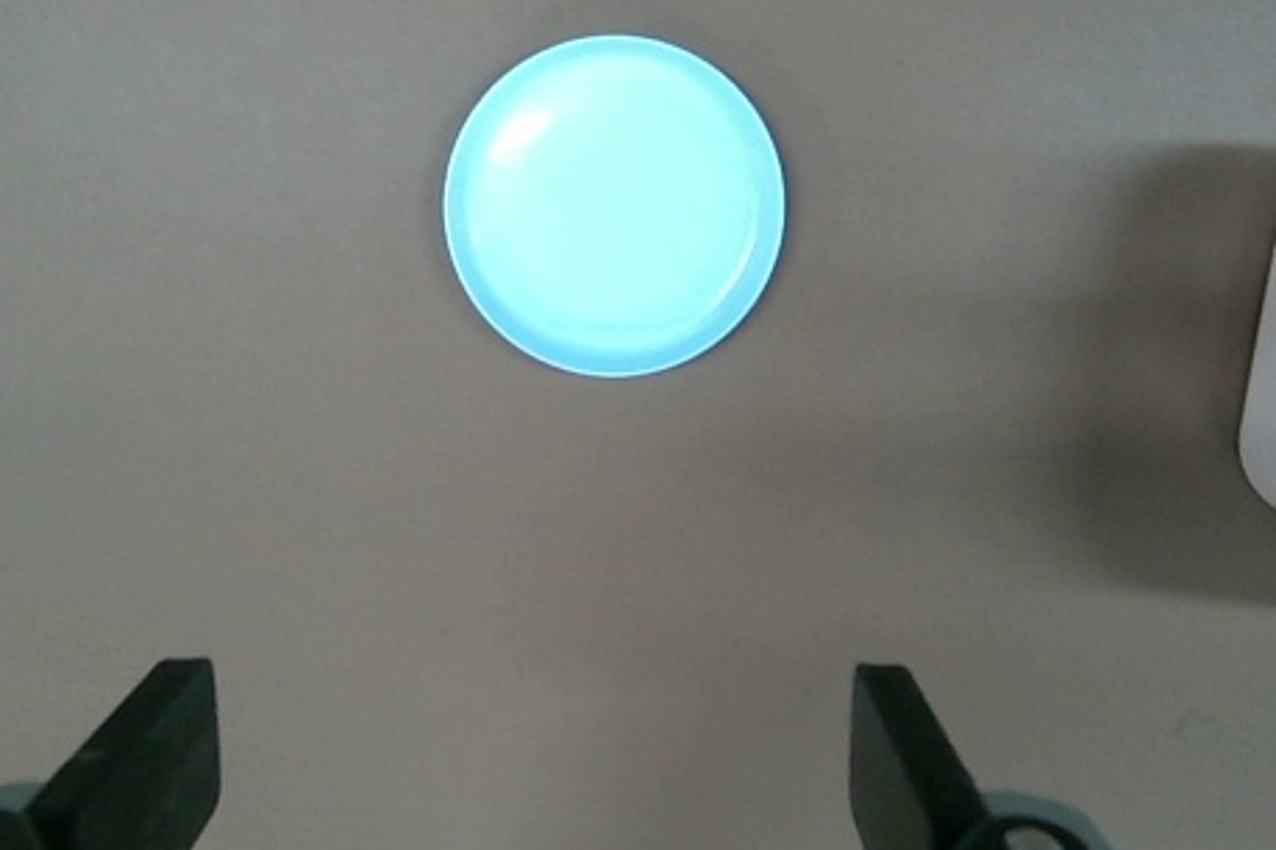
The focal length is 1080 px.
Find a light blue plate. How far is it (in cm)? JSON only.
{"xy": [612, 187], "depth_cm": 59.6}
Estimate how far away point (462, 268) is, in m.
0.597
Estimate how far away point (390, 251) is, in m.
0.613
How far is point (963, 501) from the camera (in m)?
0.619
